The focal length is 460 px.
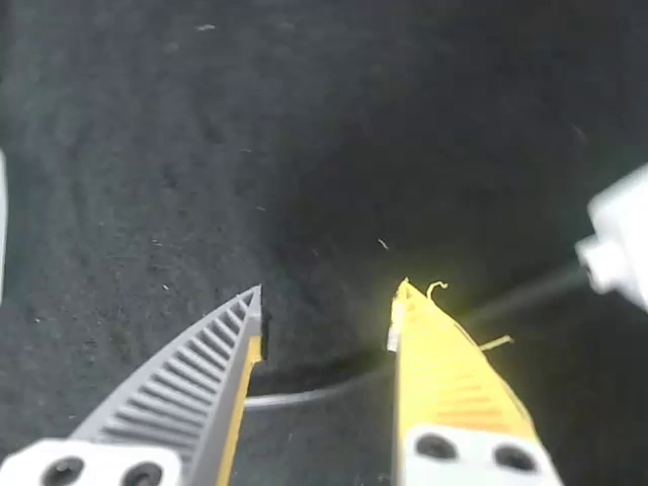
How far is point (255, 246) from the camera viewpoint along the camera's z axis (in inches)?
5.24

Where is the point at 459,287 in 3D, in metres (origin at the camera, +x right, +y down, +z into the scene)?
(0.044, 0.015, 0.137)

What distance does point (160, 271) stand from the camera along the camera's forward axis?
0.135 meters

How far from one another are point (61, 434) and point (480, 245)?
14.3 cm

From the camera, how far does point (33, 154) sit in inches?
4.97

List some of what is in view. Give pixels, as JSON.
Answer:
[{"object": "black cable", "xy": [305, 389]}]

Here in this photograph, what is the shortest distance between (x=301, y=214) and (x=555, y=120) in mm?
74

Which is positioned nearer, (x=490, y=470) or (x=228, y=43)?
(x=490, y=470)

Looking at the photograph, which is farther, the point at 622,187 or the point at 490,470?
the point at 622,187

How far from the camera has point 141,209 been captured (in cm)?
13.0

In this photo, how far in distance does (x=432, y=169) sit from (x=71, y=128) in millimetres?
99

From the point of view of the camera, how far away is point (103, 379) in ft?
0.469

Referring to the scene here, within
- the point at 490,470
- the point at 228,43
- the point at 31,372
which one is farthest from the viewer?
the point at 31,372

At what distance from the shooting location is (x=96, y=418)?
3.14 inches

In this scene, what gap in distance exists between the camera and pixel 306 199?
13.0 cm

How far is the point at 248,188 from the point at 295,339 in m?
0.048

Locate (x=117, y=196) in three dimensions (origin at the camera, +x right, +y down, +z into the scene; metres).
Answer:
(-0.054, -0.011, 0.129)

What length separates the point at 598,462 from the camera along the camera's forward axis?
5.93 inches
